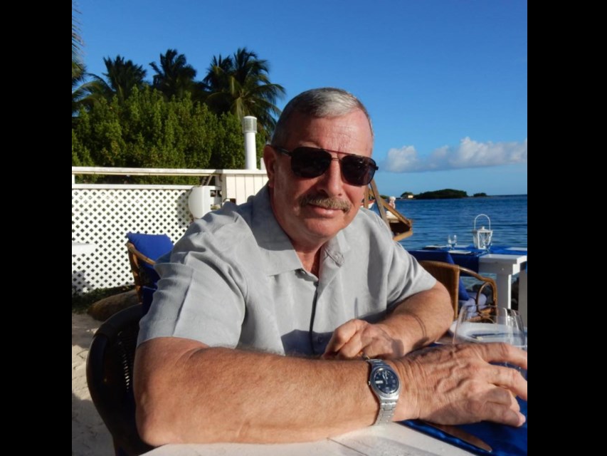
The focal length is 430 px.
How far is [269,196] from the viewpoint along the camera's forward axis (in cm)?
164

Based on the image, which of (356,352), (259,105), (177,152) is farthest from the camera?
(259,105)

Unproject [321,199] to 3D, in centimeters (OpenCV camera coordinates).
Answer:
(6, -10, 154)

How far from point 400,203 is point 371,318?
59797 mm

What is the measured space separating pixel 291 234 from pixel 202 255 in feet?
1.36

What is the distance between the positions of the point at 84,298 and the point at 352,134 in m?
7.39

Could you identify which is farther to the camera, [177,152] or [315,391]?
[177,152]

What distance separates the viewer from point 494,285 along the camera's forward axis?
4.04 metres

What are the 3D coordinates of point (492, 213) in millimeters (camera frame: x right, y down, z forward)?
(17675, -1365, 40256)

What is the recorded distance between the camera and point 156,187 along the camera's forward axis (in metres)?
8.47

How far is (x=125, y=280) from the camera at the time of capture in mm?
8414

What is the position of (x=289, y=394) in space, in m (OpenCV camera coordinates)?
(-0.03, 0.34, 0.89)

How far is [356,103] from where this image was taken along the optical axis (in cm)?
156

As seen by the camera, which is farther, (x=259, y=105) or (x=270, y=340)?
(x=259, y=105)

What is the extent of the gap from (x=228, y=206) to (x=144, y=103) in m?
19.3

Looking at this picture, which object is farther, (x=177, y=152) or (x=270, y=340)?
(x=177, y=152)

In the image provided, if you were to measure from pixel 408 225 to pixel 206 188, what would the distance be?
4.09 m

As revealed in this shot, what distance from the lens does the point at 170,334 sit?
103 centimetres

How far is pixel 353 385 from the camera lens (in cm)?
93

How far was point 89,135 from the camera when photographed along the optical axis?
55.9 ft

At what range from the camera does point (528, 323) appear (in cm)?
84

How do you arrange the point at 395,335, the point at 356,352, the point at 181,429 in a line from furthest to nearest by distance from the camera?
the point at 395,335 > the point at 356,352 > the point at 181,429

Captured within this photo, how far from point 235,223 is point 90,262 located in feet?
24.8
